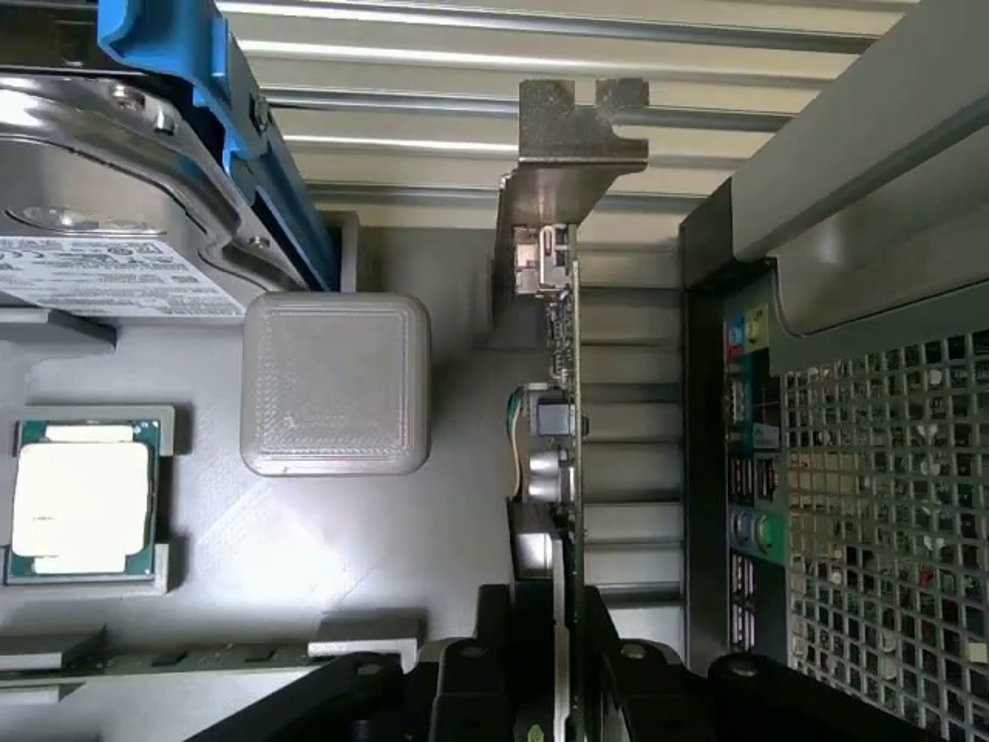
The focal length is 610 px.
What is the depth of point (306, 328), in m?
0.092
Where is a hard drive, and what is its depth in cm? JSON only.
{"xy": [93, 203], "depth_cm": 11.4}
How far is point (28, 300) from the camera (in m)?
0.179
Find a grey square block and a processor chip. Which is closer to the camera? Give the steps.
Grey square block: pixel (337, 385), depth ≈ 9.1 cm
Processor chip: pixel (85, 501), depth ≈ 20.2 cm
Compare the depths: 9.1 < 20.2
Answer: grey square block
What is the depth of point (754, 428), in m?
0.208
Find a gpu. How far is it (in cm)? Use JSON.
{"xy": [557, 419], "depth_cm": 13.1}
